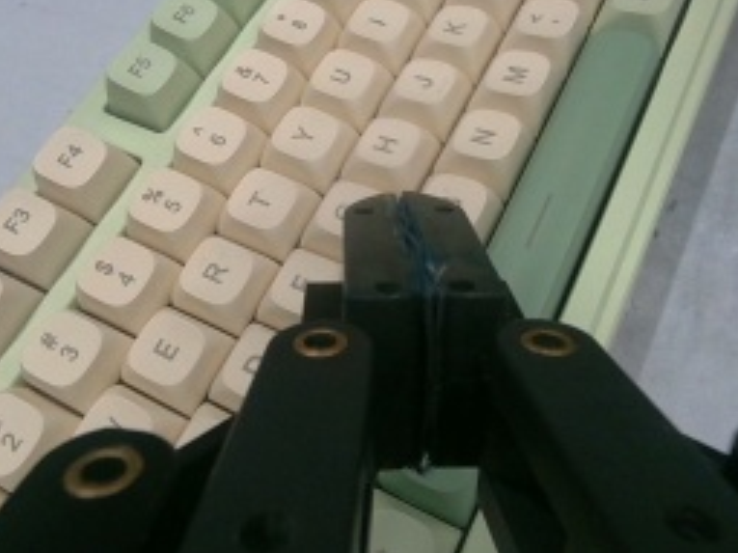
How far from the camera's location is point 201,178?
0.14 meters

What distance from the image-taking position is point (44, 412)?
0.12m

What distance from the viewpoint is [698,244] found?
14.9 cm

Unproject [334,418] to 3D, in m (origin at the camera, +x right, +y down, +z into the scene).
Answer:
(-0.003, 0.014, 0.061)

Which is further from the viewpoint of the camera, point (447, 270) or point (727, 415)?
point (727, 415)

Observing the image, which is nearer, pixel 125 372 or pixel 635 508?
pixel 635 508

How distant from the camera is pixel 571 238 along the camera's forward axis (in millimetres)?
124

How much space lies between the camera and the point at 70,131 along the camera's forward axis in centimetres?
14.5

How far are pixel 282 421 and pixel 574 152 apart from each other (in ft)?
0.32

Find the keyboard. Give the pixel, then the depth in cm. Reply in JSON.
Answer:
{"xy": [169, 270], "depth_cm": 13.3}

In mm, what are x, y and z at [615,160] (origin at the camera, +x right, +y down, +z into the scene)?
(53, -25, 136)

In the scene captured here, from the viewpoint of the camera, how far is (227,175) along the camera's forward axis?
141 mm

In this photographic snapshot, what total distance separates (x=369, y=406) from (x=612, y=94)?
0.11 metres

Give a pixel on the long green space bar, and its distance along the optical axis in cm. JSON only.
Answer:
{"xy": [577, 160], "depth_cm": 13.2}

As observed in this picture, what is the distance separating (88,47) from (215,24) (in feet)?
0.29

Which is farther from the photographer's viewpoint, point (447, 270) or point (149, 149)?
point (149, 149)

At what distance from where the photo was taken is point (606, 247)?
0.425 ft

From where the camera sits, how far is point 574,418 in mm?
60

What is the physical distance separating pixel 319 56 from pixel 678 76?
85mm
